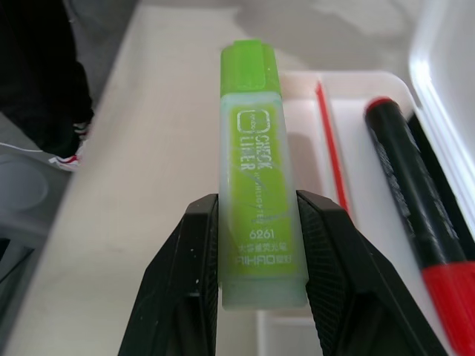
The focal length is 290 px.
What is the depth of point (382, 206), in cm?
14.6
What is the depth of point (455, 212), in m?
0.139
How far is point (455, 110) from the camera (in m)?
0.165
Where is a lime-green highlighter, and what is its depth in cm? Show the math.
Position in the image: (259, 179)
Endpoints: (220, 175), (292, 175)
Span in the image = 292 - 220 = 72 px
Actual span: about 2.3 cm
Depth = focal length * actual span / span in the image = 290 * 2.3 / 72 = 9.3 cm
